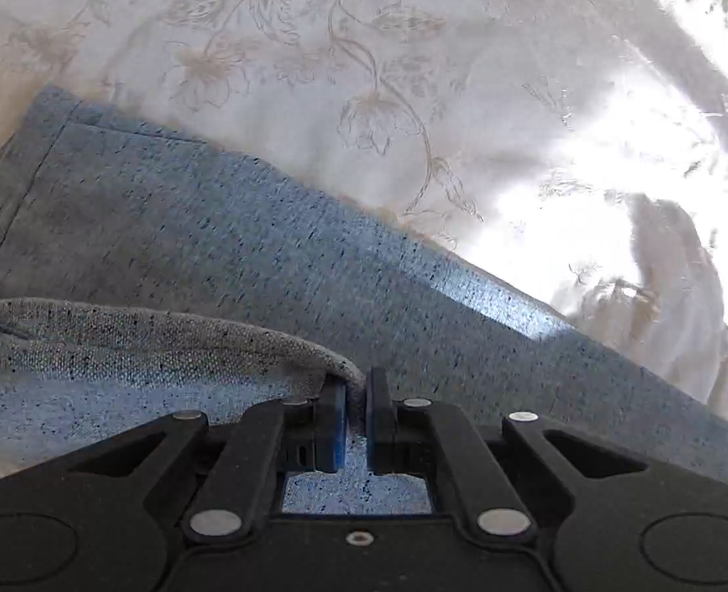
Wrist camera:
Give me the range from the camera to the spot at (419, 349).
about 0.251 meters
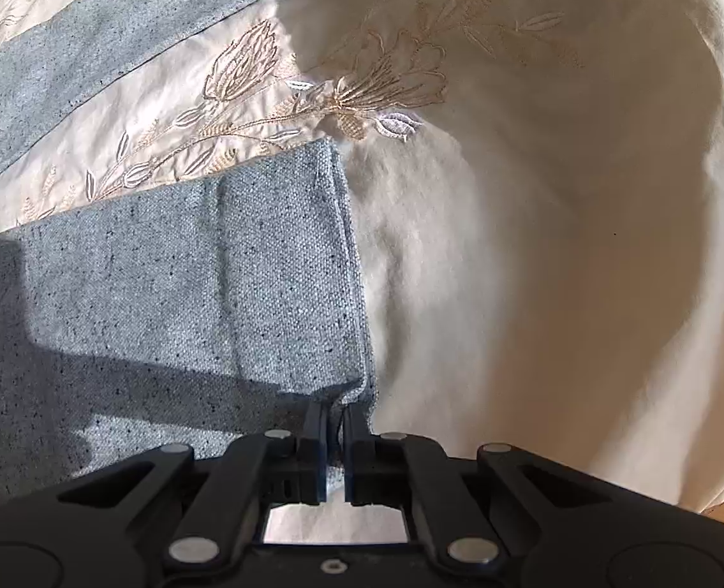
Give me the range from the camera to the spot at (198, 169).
about 0.205 meters
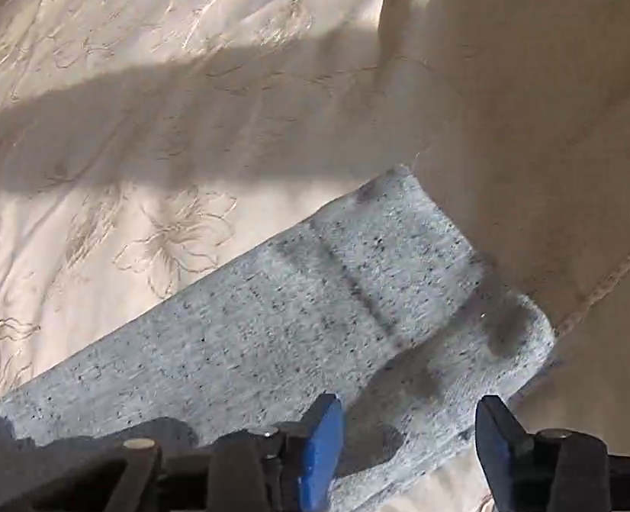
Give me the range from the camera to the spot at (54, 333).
about 0.326 meters
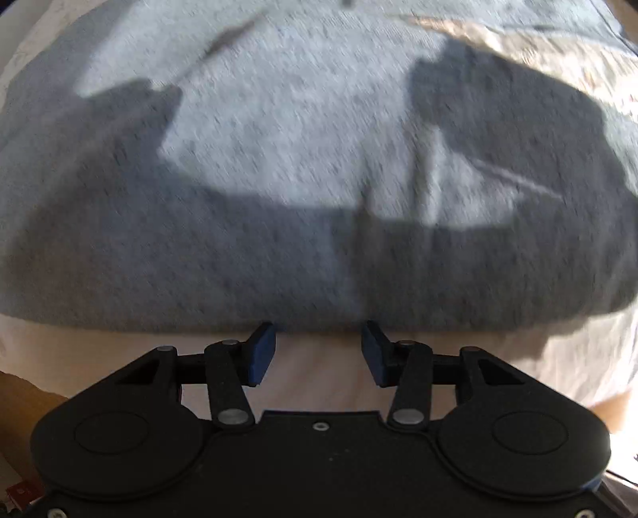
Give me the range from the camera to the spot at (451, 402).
about 0.122 meters
